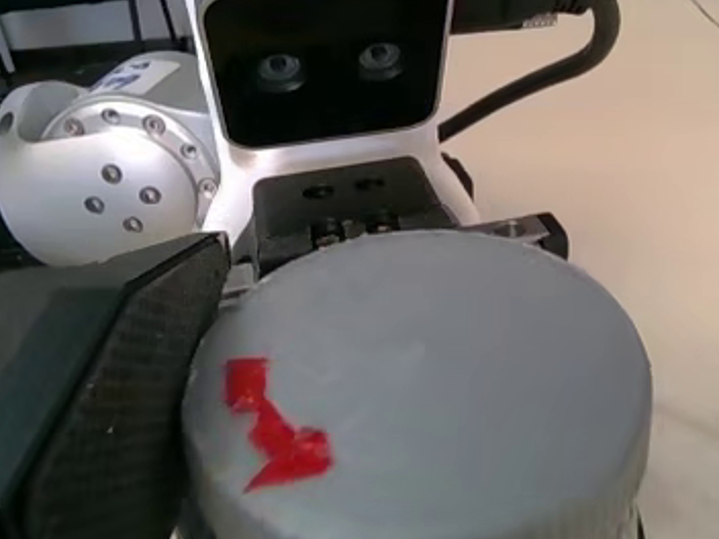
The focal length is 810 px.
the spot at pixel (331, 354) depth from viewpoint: 85mm
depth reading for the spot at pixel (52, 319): 74mm
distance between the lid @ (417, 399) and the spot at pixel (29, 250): 206mm
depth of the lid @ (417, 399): 79mm
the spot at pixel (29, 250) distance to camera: 255mm
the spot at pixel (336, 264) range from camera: 96mm
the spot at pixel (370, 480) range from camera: 73mm
